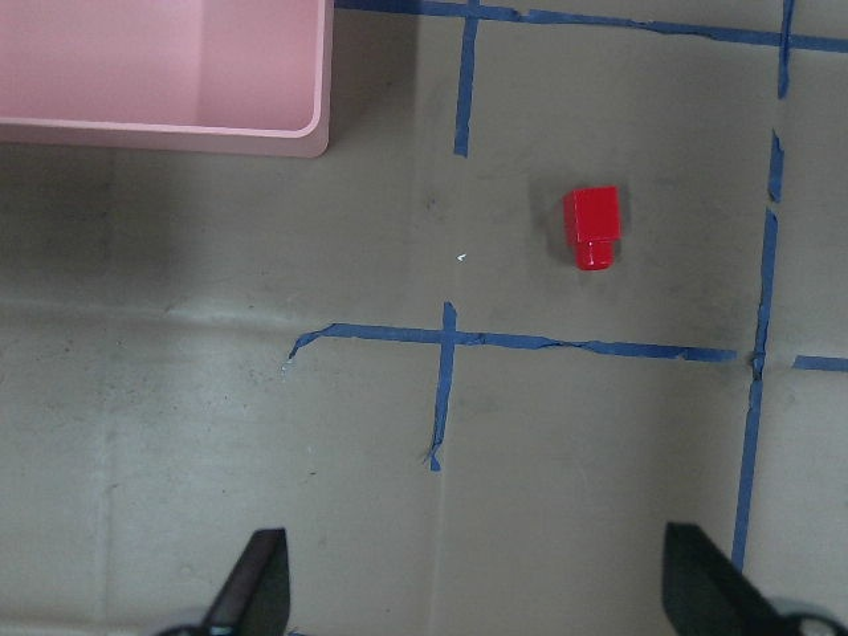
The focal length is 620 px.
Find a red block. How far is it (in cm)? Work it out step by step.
Pixel: (592, 221)
Opposite edges: (590, 189), (595, 269)
Apparent size = √((595 - 590)² + (269 - 189)²) = 80 px
True size ≈ 5.7 cm
Depth = focal length · true size / apparent size = 620 · 5.7 / 80 = 44.2 cm
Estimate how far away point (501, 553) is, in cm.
47.2
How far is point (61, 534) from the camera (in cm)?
46.0
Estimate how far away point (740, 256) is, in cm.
46.5
